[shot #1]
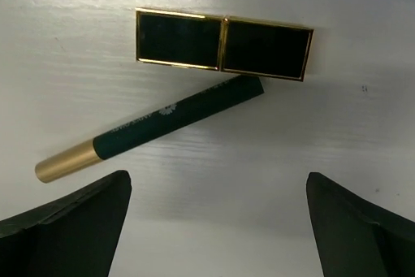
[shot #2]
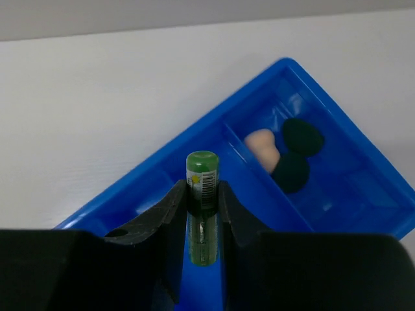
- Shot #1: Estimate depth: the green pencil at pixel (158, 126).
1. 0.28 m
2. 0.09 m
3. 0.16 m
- 3
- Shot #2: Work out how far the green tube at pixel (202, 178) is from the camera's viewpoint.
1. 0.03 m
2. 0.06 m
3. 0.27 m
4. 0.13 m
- 4
